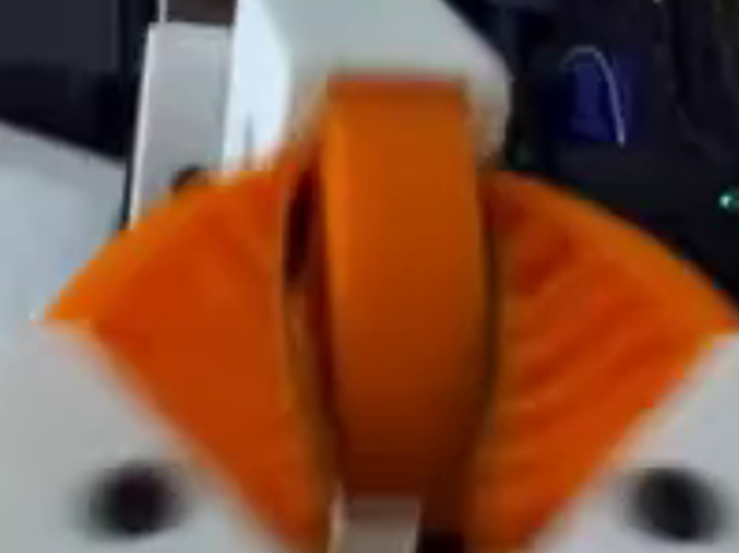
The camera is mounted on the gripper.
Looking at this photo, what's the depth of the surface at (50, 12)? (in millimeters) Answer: 1909 mm.
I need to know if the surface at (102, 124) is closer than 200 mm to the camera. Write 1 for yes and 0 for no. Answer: 0
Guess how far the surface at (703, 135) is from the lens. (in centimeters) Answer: Around 43.3 cm.
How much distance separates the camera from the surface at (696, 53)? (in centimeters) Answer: It's 44.4 cm away.
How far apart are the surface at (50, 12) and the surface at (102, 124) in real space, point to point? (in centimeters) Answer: 163.4 cm or so.
